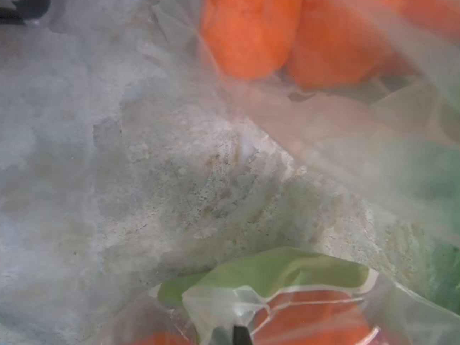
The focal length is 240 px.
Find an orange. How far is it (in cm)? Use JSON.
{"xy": [249, 14], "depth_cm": 11.8}
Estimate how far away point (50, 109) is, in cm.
15.1
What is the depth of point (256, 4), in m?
0.12
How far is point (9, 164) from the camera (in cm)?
14.8
